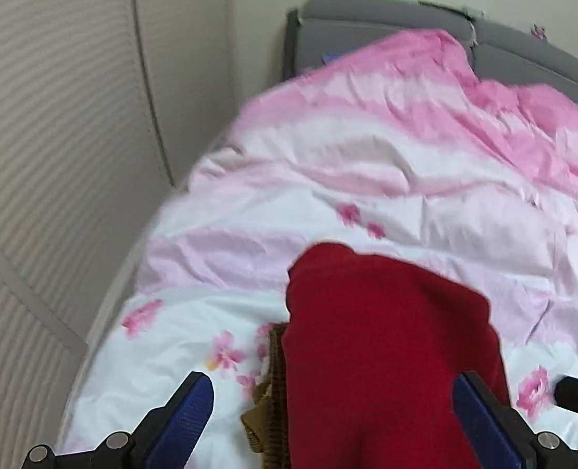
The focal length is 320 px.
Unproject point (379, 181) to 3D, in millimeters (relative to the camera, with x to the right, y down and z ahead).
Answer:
(158, -98, 552)

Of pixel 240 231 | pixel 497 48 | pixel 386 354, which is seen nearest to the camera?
pixel 386 354

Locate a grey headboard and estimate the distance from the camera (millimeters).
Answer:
(414, 21), 1317 millimeters

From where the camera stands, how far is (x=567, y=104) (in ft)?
2.502

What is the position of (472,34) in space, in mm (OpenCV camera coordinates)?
(900, -1137, 1269)

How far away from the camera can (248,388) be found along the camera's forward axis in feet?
1.182

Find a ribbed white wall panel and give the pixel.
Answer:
[24, 142]

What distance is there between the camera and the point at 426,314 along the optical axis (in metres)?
0.207

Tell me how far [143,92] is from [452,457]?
1.512 m

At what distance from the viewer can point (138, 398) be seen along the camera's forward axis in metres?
0.322

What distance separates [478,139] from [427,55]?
0.489 metres

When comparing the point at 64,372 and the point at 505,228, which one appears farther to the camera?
the point at 64,372

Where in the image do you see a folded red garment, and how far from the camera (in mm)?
(388, 392), 169 mm

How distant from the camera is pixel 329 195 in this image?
547 millimetres

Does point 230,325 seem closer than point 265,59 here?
Yes

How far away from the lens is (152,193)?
1464mm

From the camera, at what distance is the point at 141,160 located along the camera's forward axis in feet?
4.358

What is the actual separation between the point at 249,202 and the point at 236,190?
0.052 meters

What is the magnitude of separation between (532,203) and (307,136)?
466 millimetres

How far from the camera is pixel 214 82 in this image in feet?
5.966
